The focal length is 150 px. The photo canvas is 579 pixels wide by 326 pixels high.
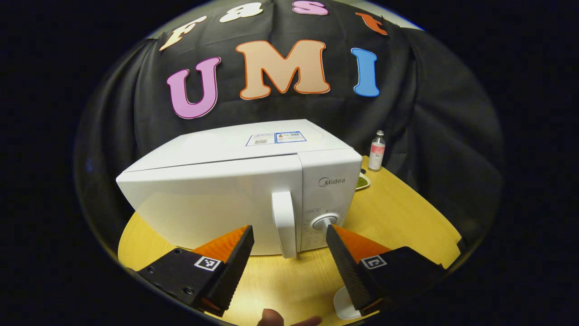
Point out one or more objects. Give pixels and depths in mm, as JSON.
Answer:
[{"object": "dial", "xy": [325, 222], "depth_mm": 175}]

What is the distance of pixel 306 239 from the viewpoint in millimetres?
208

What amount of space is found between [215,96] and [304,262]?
2.183 feet

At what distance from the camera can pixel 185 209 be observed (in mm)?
150

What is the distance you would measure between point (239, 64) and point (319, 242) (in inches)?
26.63

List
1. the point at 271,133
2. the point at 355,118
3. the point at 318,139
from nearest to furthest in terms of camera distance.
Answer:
the point at 318,139 < the point at 271,133 < the point at 355,118

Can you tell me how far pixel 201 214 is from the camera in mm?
156

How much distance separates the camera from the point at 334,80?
456mm

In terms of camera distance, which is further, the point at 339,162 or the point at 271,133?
the point at 271,133

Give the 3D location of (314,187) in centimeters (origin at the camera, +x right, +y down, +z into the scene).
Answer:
(2.7, 2.6, 15.0)

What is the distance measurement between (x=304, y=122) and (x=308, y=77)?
0.296 meters

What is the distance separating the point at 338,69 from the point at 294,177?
1.848ft

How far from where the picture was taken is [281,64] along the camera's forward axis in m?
0.421

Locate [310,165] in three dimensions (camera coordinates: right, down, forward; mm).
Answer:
(21, 0, 137)

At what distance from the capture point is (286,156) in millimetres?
151

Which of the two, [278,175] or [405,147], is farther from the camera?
[405,147]

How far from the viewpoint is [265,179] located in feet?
0.455

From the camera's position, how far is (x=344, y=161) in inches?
5.55
